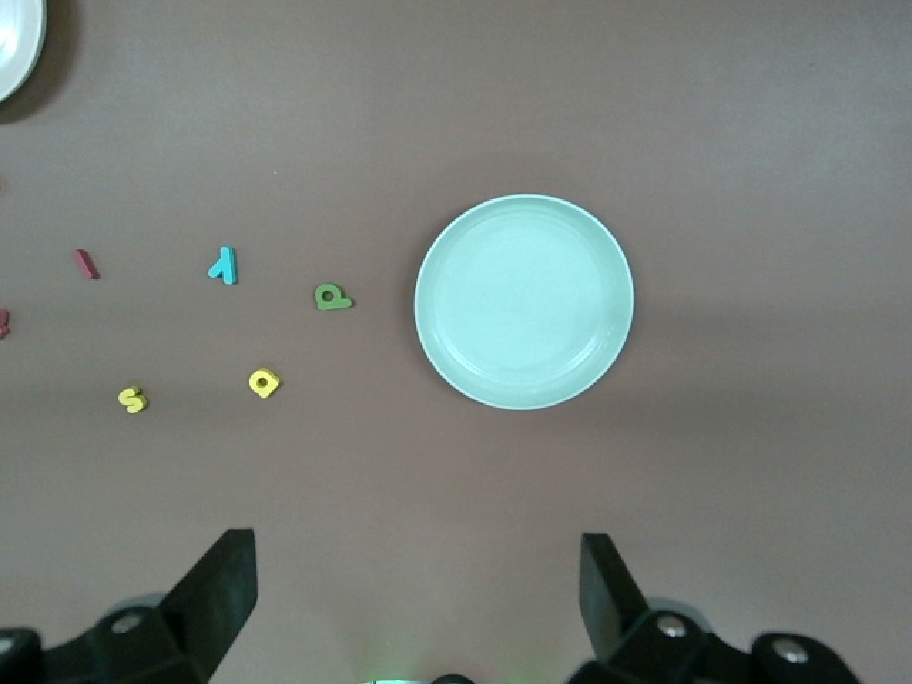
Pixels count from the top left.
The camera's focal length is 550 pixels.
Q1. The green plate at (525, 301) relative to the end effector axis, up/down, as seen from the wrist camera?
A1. 5.8 cm up

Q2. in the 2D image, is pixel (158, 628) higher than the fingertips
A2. No

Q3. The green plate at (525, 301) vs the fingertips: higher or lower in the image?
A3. Higher

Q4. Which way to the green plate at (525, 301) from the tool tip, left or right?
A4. Right

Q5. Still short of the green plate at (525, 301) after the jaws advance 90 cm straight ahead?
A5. No

